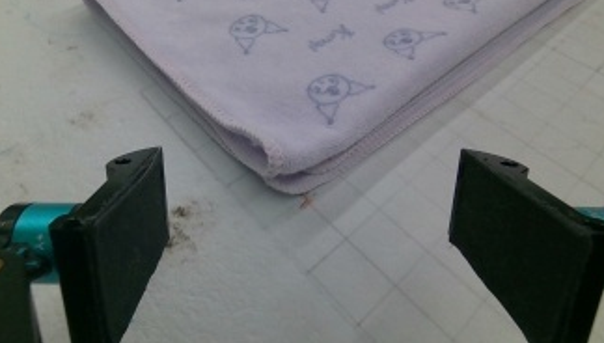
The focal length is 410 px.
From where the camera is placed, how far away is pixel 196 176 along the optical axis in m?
0.166

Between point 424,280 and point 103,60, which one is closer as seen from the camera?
point 424,280

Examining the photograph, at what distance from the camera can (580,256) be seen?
0.069 m

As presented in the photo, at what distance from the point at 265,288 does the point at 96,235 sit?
0.280 feet

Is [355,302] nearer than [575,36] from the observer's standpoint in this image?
Yes

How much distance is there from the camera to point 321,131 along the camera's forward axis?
16.5cm

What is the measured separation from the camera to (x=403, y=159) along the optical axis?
0.182m

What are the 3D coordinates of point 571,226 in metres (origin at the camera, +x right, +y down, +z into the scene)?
(0.044, 0.009, 0.071)

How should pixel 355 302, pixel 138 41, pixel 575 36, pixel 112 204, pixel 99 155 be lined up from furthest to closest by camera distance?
pixel 575 36
pixel 138 41
pixel 99 155
pixel 355 302
pixel 112 204

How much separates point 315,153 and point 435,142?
0.209 feet

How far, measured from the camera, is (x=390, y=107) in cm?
18.2

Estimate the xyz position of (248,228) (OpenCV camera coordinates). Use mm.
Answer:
(-21, 22, 155)

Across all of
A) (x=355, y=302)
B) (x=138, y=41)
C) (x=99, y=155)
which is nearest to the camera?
(x=355, y=302)

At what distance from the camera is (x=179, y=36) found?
7.90 inches

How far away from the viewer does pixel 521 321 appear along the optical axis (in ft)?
0.268

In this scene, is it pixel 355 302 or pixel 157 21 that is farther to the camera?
pixel 157 21

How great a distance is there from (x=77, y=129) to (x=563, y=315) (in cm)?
18.2

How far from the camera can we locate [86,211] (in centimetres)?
6.9

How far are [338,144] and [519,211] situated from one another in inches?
3.48

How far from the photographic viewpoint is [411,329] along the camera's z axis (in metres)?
0.140

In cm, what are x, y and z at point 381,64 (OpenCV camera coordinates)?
(3.7, -5.1, 19.4)

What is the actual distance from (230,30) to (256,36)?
0.015 meters

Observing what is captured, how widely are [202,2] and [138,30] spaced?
0.042 meters
